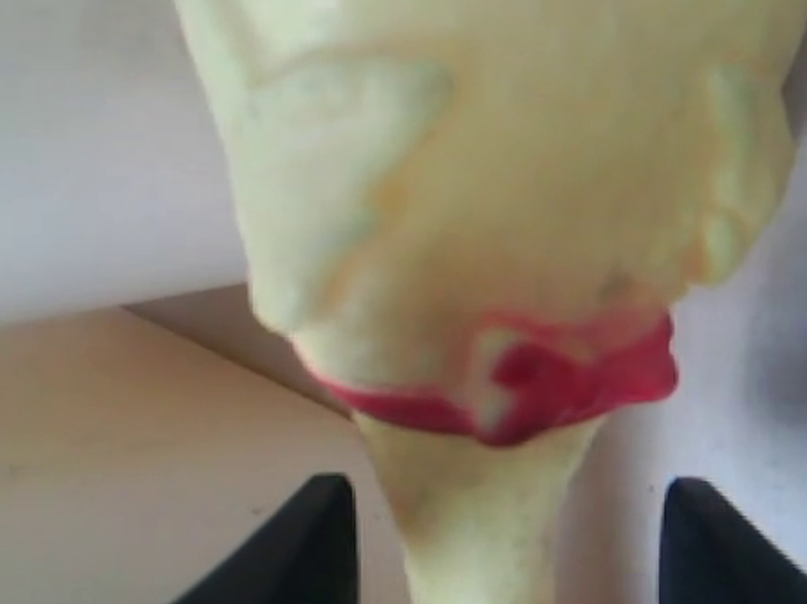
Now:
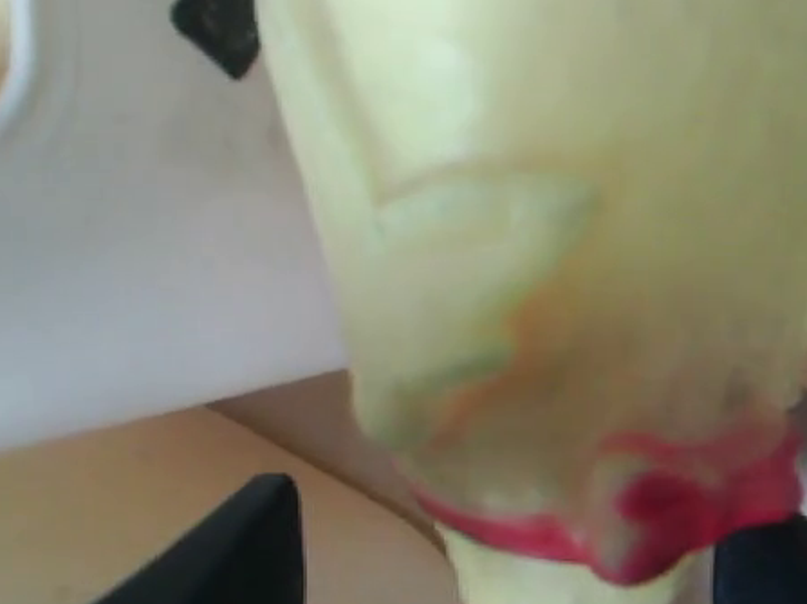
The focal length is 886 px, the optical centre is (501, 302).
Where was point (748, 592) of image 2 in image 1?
on the gripper
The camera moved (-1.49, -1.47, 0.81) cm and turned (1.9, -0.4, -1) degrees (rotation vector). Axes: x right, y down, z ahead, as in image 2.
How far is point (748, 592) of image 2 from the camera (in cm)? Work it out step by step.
In image 1: it moves with the camera, so can't triangulate
Depth ≈ 10.4 cm
